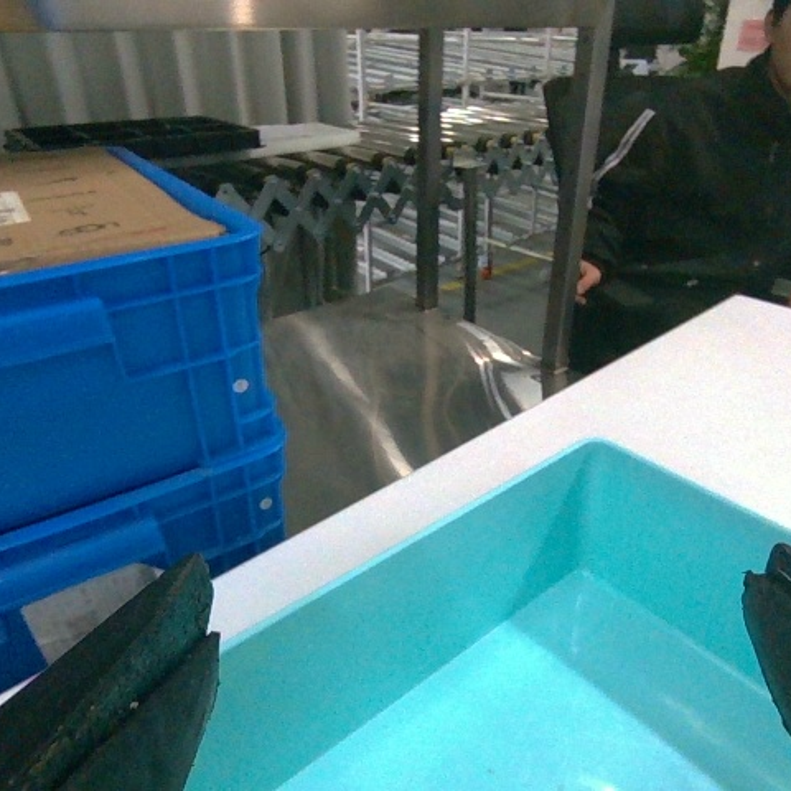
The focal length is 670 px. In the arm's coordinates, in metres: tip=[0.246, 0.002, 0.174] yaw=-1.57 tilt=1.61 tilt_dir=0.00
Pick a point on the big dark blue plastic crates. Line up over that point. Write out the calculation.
Big dark blue plastic crates: pixel (71, 397)
Going straight down, the gripper lands: below the image
Error right in the image ≈ -0.222 m
Error up in the image ≈ 0.278 m
Image right, in the arm's axes = (cos(yaw), sin(yaw)) = (cos(-1.57), sin(-1.57)) = (0.001, -1.000)
Image up, in the arm's axes = (-sin(yaw), cos(yaw)) = (1.000, 0.001)
Move = error right × image right + error up × image up = -0.222 × (0.001, -1.000) + 0.278 × (1.000, 0.001) = (0.278, 0.222) m
Target = tip + move = (0.246, 0.002) + (0.278, 0.222) = (0.524, 0.224) m
Length of the move = √(0.278² + 0.222²) = 0.356 m
Lined up before moving (within 0.02 m)? 0.356 ≥ 0.02, so no
